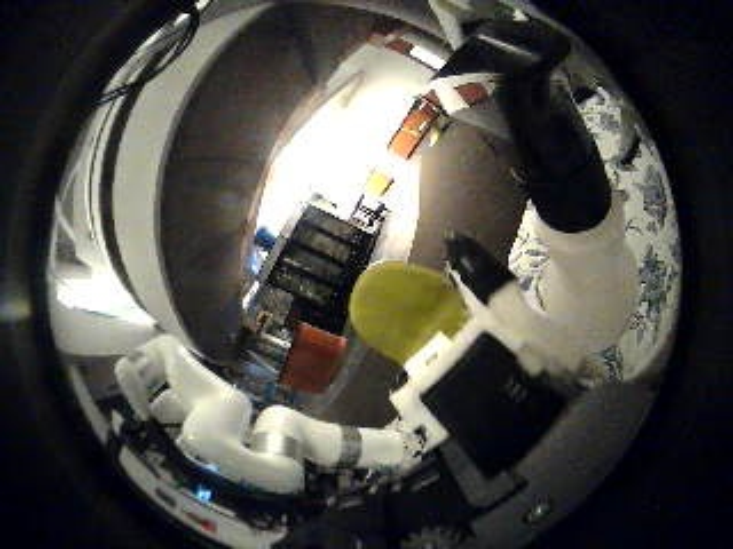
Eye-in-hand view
<question>For the point at x=232, y=209 and the point at x=266, y=346, which is farther from the camera?</question>
<answer>The point at x=266, y=346.</answer>
<question>Of the two, the point at x=344, y=120 and the point at x=232, y=138, which is closest to the camera?</question>
<answer>The point at x=232, y=138.</answer>
<question>depth from camera for the point at x=301, y=298</question>
<answer>3.65 metres.</answer>
<question>I need to know: is the point at x=367, y=257 over 3 metres from the camera? (Y/N)</question>
<answer>Y.</answer>
<question>Camera distance of the point at x=349, y=227?</question>
<answer>3.82 metres.</answer>
<question>What's the as-the-crow-flies distance from the point at x=367, y=257 to the point at x=232, y=209?</question>
<answer>2.79 metres.</answer>
